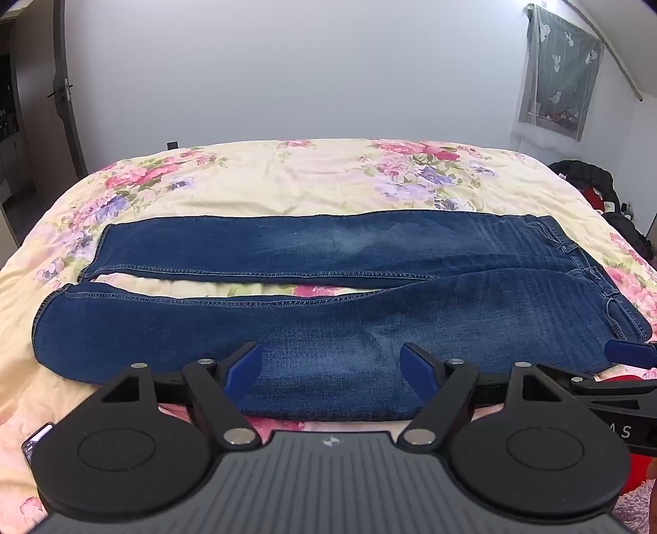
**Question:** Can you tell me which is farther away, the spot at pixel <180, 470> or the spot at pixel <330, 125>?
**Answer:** the spot at pixel <330, 125>

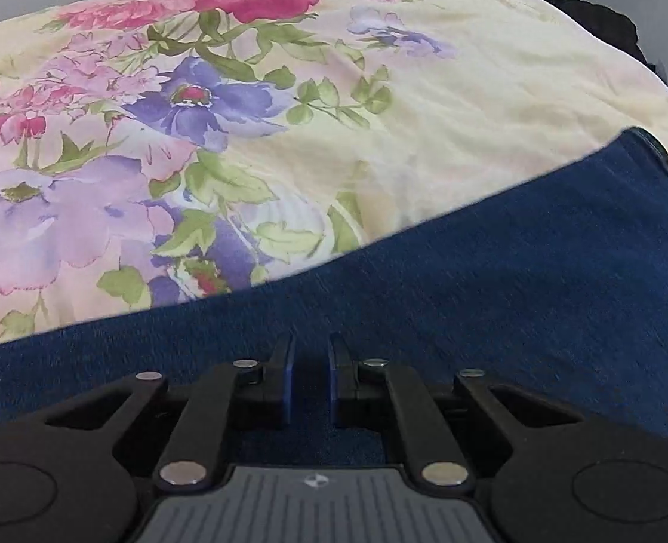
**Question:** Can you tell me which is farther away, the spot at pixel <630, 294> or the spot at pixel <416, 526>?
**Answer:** the spot at pixel <630, 294>

